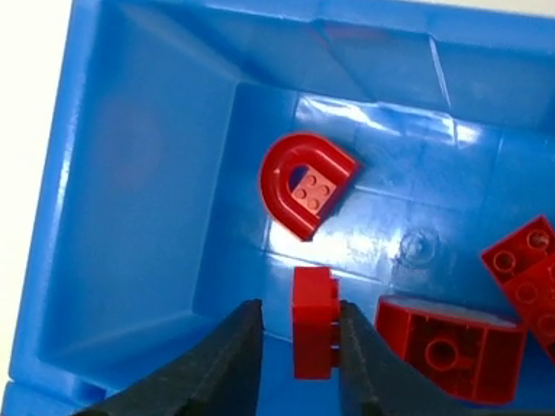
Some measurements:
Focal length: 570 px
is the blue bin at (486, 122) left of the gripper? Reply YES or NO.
NO

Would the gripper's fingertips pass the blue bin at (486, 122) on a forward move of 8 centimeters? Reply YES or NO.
NO

